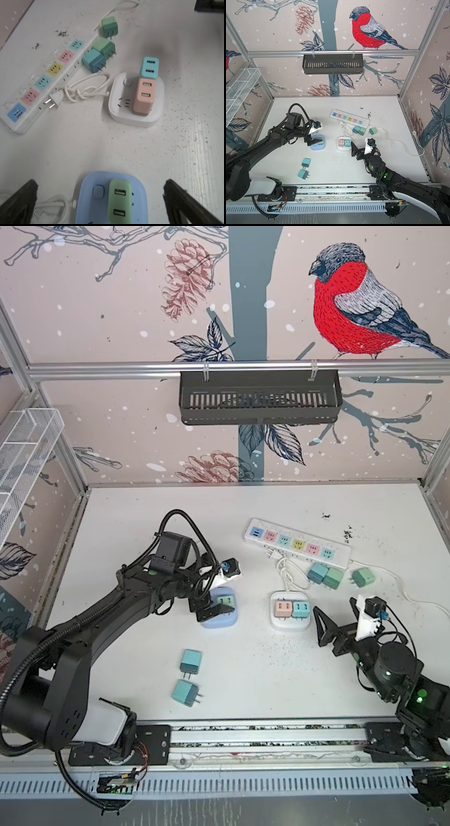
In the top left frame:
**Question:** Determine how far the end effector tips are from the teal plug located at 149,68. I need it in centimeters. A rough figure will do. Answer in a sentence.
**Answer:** The gap from the gripper tips to the teal plug located at 149,68 is around 18 centimeters.

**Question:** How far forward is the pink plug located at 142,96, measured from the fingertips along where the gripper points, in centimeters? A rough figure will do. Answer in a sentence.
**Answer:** Projected onto the approach axis, the distance from the fingertips to the pink plug located at 142,96 comes to 11 centimeters.

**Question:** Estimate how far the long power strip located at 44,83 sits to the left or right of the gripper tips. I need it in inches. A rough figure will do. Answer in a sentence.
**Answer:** With respect to the gripper tips, the lateral displacement of the long power strip located at 44,83 is 5 inches left.

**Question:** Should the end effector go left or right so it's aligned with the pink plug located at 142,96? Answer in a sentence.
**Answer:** To line up with the pink plug located at 142,96, the gripper must shift right.

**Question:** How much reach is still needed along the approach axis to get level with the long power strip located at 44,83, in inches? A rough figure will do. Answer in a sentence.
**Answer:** For the fingertips to be even with the long power strip located at 44,83, the arm must advance 9 inches.

